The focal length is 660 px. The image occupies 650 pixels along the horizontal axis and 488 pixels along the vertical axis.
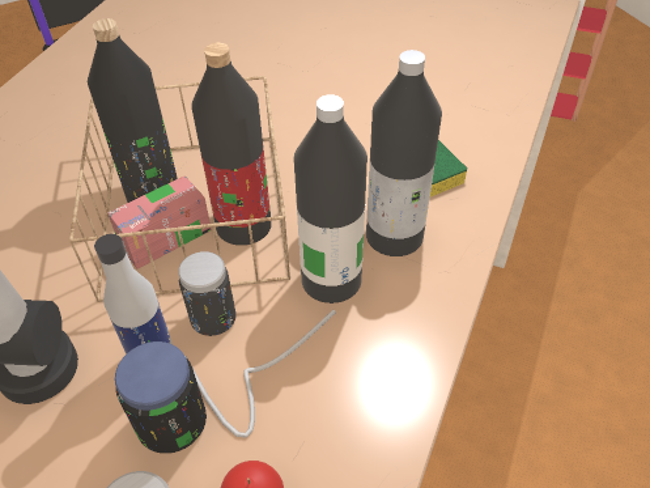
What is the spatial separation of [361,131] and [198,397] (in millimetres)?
607

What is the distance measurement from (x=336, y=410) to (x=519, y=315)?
52.52 inches

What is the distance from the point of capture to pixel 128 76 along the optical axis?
0.88 metres

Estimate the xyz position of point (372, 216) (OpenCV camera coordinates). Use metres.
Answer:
(0.068, -0.040, 0.961)

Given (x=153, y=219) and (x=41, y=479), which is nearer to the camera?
(x=41, y=479)

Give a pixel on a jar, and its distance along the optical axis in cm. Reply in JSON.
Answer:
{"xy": [207, 293], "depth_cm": 83.2}

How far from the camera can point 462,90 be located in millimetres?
1264

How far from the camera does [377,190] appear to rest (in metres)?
0.91

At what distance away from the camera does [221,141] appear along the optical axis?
0.86 m

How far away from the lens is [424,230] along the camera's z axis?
995 mm

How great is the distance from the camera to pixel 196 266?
0.84 metres

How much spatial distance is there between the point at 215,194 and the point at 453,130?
473mm

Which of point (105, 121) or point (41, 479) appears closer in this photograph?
point (41, 479)

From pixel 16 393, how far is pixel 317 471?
0.39 meters

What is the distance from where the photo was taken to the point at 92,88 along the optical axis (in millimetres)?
890

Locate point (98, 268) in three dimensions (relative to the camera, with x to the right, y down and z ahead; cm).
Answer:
(-33.2, 3.6, 96.1)

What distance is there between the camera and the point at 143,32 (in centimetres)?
142.4

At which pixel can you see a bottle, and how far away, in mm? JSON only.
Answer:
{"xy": [130, 114], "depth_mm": 909}
